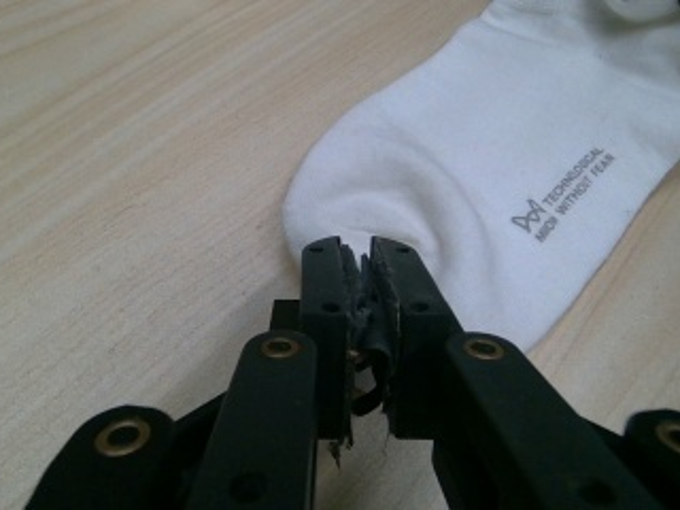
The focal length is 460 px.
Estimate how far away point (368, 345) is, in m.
0.081
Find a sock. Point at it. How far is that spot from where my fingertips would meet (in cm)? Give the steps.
Where the fingertips would meet: pixel (356, 285), depth ≈ 11.4 cm
Sock: pixel (496, 164), depth ≈ 13.1 cm
Ahead = object depth − fingertip depth = 13.1 − 11.4 = 1.7 cm
Right of the fingertips ≈ 4.2 cm
Down from the fingertips ≈ -3.3 cm
Straight-line distance = √(ahead² + right² + down²) = √(1.7² + 4.2² + (-3.3)²) = 5.6 cm
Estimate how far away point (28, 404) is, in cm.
9.8
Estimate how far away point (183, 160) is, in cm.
13.1
